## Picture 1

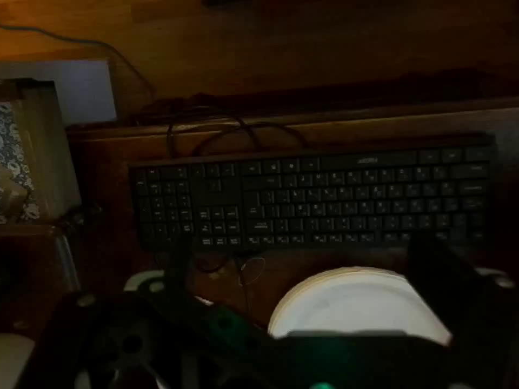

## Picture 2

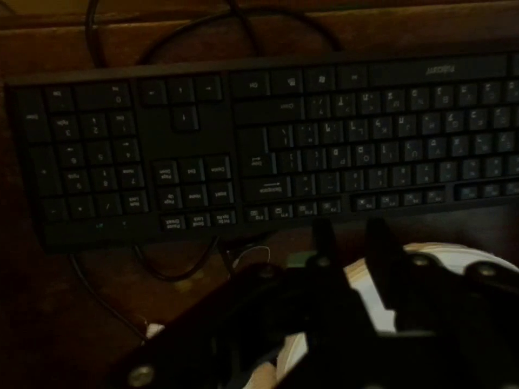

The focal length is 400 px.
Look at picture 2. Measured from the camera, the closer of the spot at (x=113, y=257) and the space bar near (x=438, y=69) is the space bar near (x=438, y=69).
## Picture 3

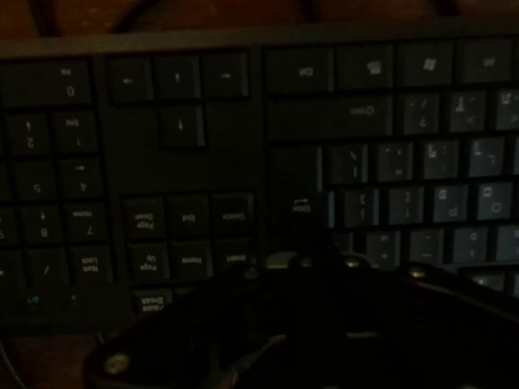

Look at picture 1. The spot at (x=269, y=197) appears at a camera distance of 19.8 inches.
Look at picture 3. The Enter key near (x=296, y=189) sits 6.6 inches from the camera.
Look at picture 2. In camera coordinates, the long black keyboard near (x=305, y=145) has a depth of 11.5 inches.
